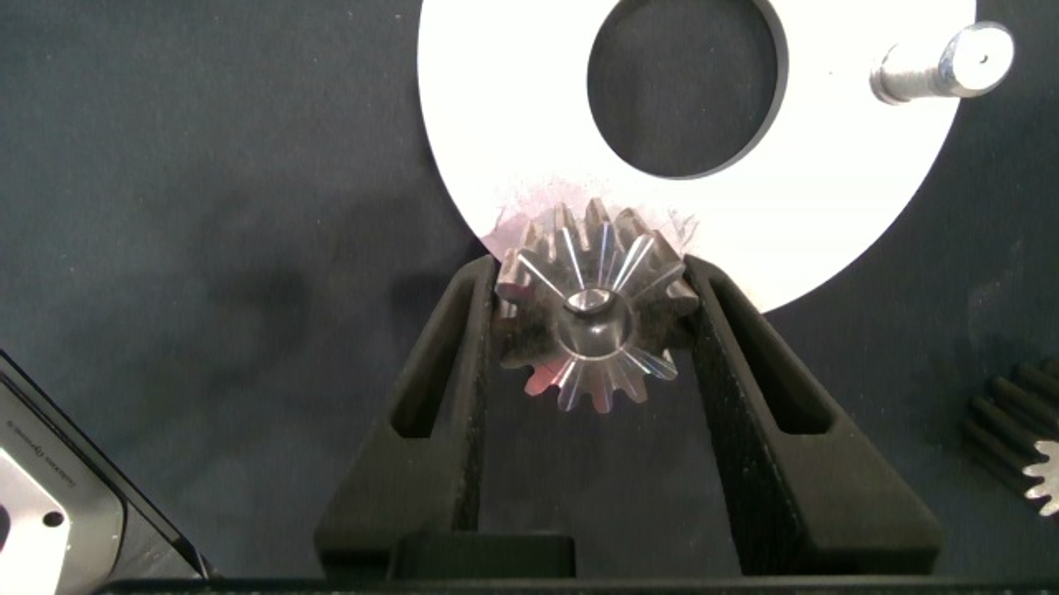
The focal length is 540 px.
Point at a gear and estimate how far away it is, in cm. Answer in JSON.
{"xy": [593, 291], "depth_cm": 10.6}
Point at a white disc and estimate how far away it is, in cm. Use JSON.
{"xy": [781, 215], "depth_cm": 14.7}
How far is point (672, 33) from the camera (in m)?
0.139
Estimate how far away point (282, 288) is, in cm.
16.9
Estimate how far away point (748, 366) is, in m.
0.095
